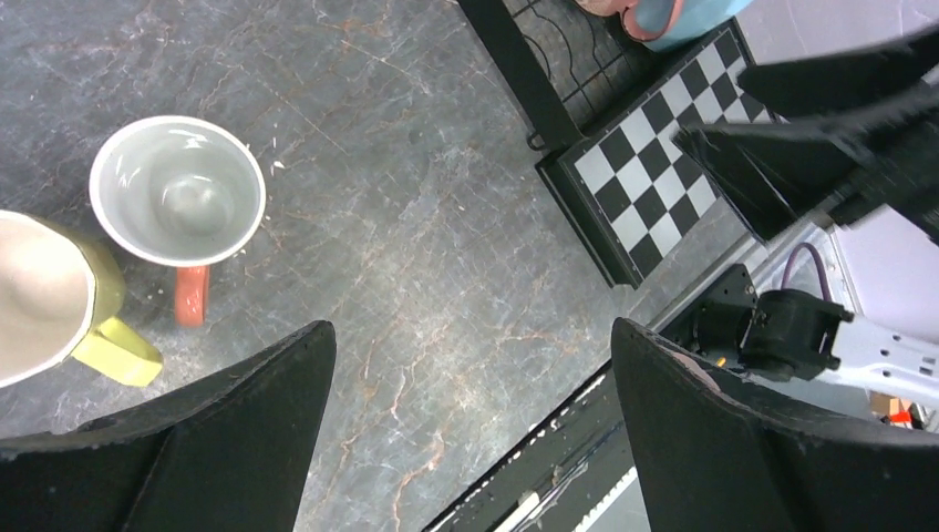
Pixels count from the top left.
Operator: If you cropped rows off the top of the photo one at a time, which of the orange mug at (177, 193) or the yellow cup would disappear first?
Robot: the orange mug
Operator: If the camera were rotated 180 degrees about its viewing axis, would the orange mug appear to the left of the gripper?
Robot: no
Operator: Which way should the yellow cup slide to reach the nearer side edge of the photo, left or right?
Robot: left
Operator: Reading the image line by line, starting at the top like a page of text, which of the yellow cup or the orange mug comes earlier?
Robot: the orange mug
